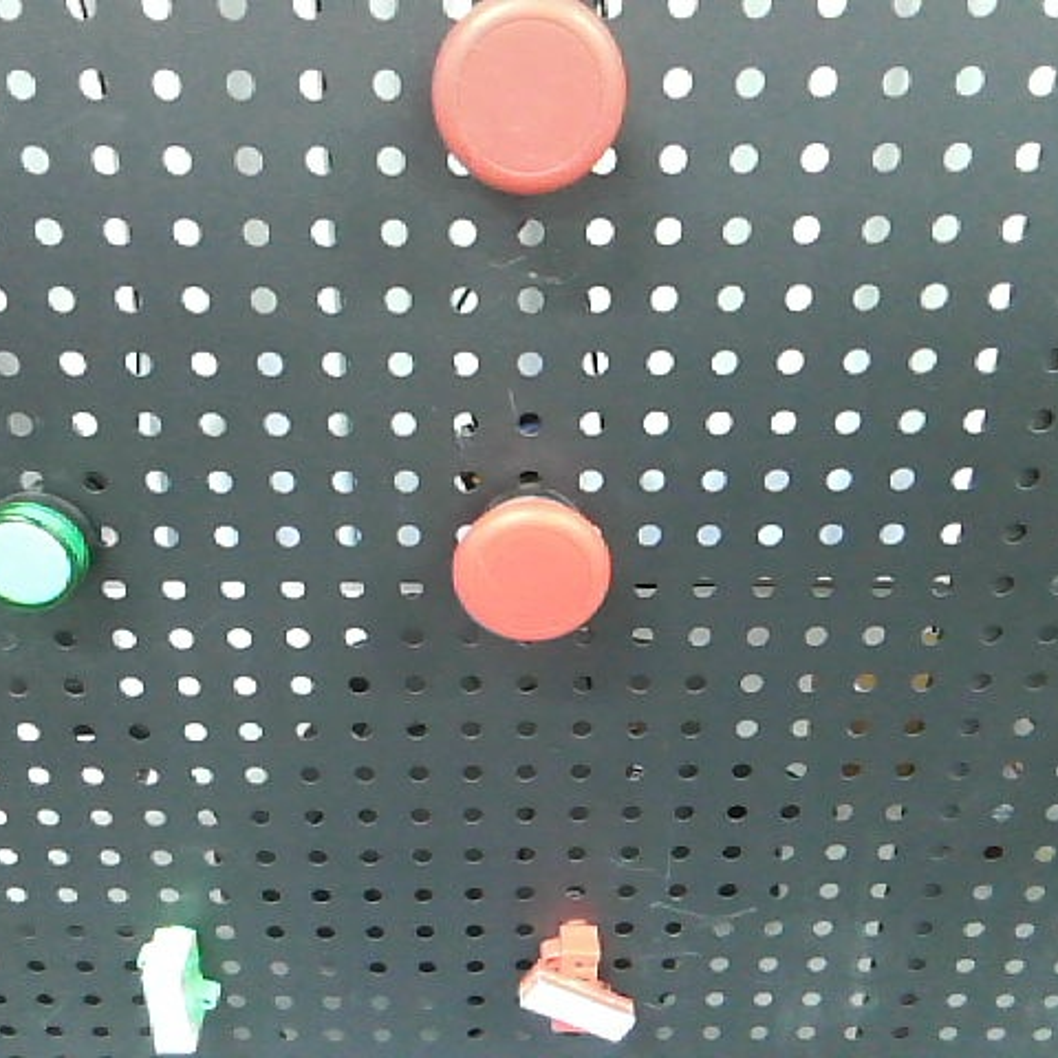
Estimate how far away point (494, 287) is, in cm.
25.6
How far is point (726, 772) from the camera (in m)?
0.319
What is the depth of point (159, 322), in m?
0.259
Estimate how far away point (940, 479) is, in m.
0.279
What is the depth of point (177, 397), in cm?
26.7
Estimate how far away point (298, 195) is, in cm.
24.7
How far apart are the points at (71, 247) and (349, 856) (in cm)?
19.2
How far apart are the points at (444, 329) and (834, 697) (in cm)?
15.2
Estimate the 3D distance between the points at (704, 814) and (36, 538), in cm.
20.4
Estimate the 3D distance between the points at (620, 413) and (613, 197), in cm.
5.2
